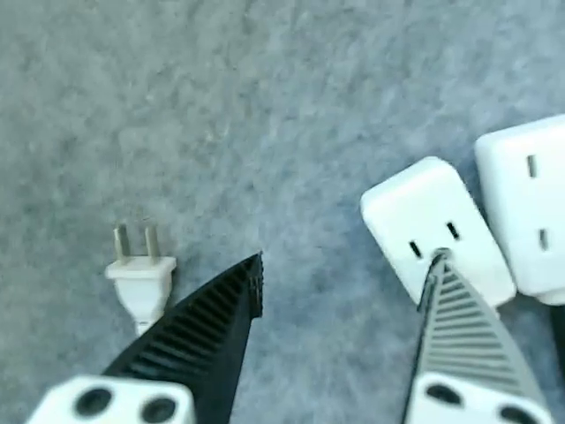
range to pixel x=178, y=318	0.10 m
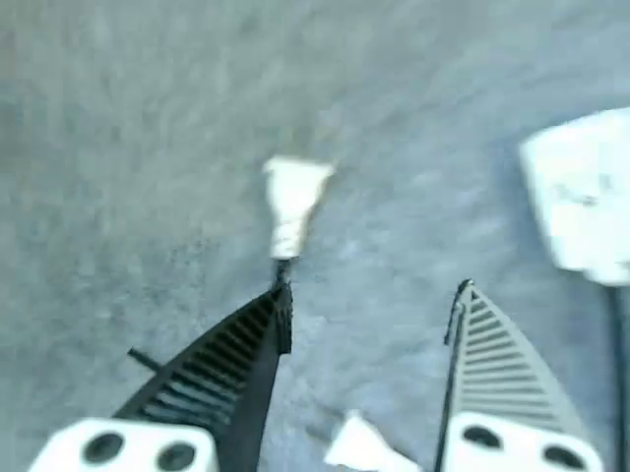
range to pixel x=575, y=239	0.16 m
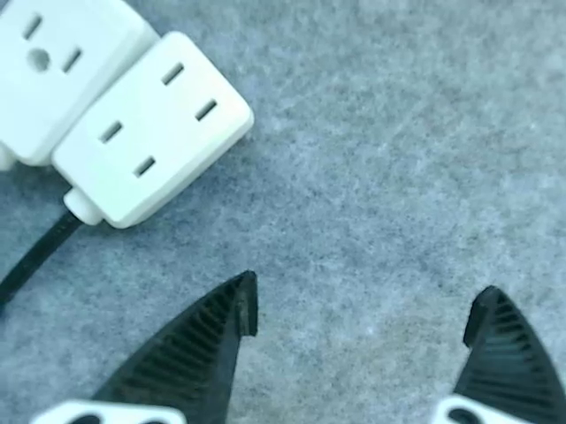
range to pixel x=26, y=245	0.12 m
